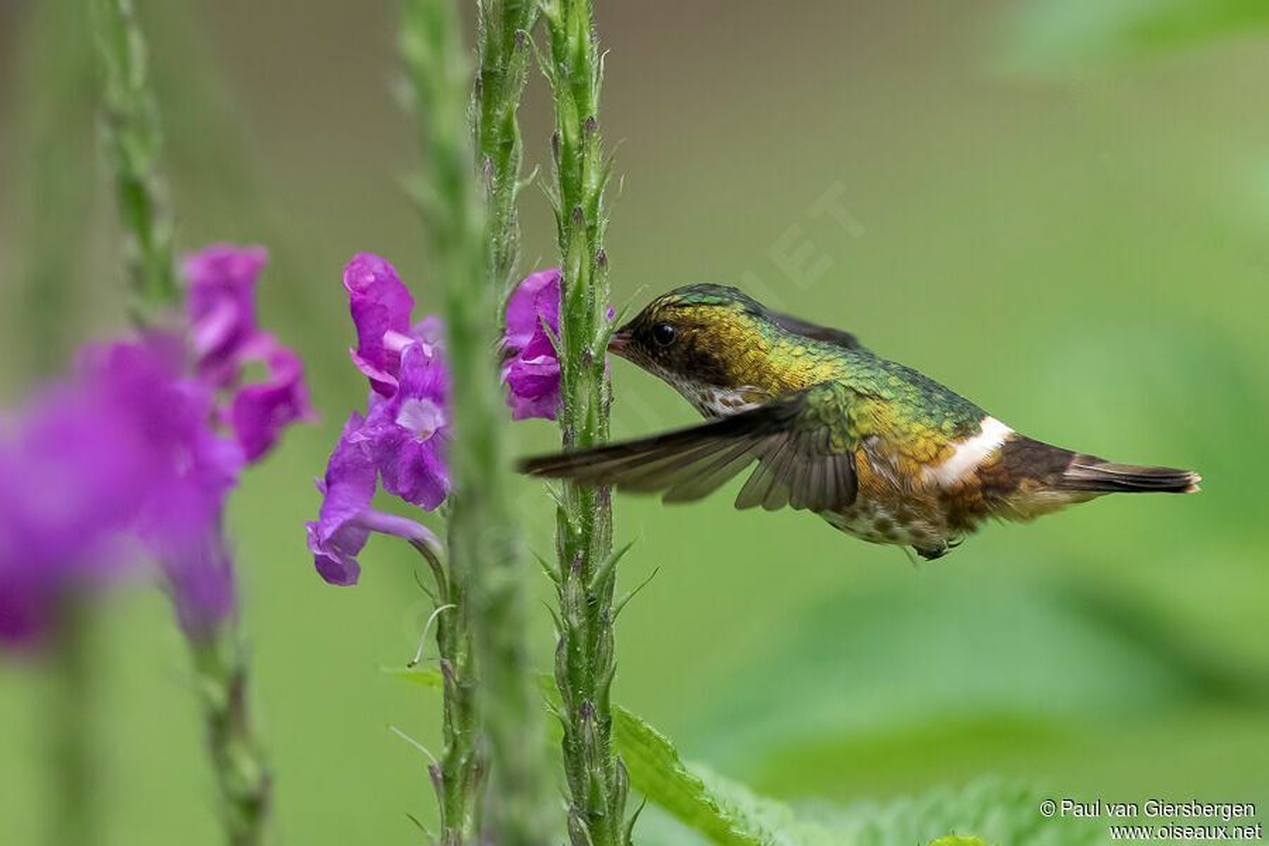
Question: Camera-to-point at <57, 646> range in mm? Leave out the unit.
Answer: 116

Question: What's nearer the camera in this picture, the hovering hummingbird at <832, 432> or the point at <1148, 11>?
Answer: hovering hummingbird at <832, 432>

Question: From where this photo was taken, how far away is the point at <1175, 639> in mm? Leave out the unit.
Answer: 301

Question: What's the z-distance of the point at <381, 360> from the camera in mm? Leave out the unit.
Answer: 166

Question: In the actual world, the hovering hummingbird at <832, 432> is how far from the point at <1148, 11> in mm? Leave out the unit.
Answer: 78

